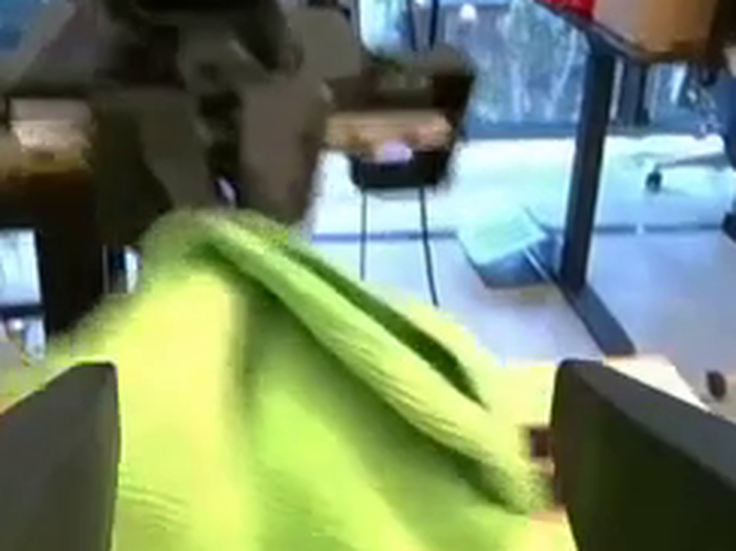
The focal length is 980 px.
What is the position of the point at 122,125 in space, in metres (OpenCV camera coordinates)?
(-0.072, -0.044, 0.280)

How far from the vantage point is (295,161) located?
0.957 ft

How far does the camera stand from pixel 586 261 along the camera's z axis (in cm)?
283.0

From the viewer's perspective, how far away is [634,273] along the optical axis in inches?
115.91

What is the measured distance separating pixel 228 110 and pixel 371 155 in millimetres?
64

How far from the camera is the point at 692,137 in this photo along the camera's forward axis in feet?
12.147

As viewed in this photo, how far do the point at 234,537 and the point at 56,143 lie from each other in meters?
0.177

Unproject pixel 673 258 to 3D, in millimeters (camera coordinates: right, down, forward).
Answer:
(897, -54, 3041)

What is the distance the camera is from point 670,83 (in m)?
3.631

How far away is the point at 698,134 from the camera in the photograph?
3.701 meters

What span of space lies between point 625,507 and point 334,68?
0.250 meters

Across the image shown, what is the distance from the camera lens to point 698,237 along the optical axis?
3.186 metres

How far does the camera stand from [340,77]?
1.057 feet

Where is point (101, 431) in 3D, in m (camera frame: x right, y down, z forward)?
(-0.025, 0.015, 0.092)

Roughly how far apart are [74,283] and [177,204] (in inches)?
30.18

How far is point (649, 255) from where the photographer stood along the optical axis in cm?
305.5

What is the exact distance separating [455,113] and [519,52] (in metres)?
3.471

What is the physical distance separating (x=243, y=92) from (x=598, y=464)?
0.216 m
